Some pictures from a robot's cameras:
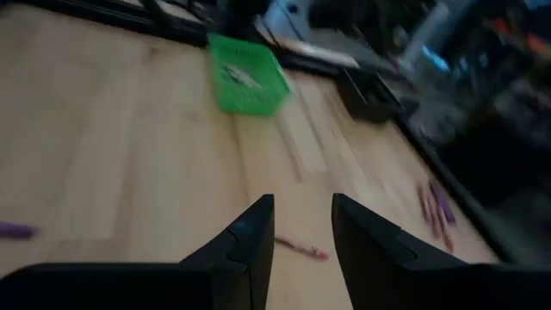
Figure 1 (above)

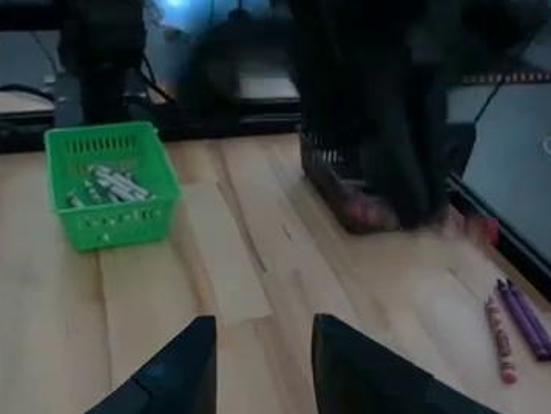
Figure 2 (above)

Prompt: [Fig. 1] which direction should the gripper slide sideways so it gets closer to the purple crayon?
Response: Left.

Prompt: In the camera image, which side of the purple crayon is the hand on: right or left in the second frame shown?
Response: Left.

